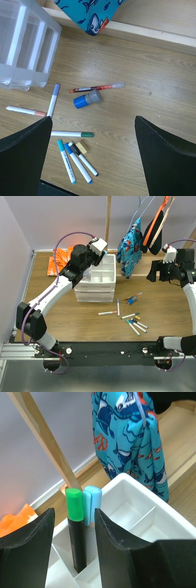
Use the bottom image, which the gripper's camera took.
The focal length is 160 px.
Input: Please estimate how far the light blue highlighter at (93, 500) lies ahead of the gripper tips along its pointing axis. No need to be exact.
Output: 3 centimeters.
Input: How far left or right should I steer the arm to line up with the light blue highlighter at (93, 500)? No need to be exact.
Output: Right by 2 centimeters.
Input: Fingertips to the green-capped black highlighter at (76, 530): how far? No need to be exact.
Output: 4 centimeters.
